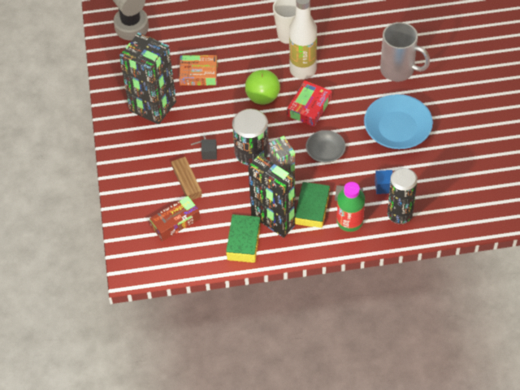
Operator: How far is it from the box at pixel [309, 103] over to the sponge at pixel [312, 205]?
[A] 1.7 feet [B] 0.9 feet [C] 0.5 feet [D] 3.2 feet
Robot: [B]
Operator: Guess how far the box at pixel [309, 103] is from the lens.
[A] 4.3 feet [B] 40.5 feet [C] 9.1 feet [D] 19.2 feet
Robot: [C]
Operator: what is distance of the sponge at pixel [312, 205] to the camera
[A] 15.6 feet [B] 50.9 feet [C] 28.2 feet [D] 8.6 feet
Robot: [D]
Operator: Between the point at [402, 100] and the point at [356, 278], which is further from where the shot was taken?
[A] the point at [402, 100] [B] the point at [356, 278]
Robot: [B]
Operator: Can you tell how far the plate at pixel [398, 121] is from the camera?
[A] 17.2 feet [B] 9.1 feet
Robot: [B]
Operator: Tell me how far it is between the point at [115, 119] and the point at [402, 100].
[A] 3.3 feet [B] 2.1 feet [C] 1.3 feet [D] 0.8 feet
Robot: [B]
Operator: What depth would a depth sensor at the camera report for the point at [257, 89]?
[A] 15.5 feet [B] 9.0 feet
Robot: [B]
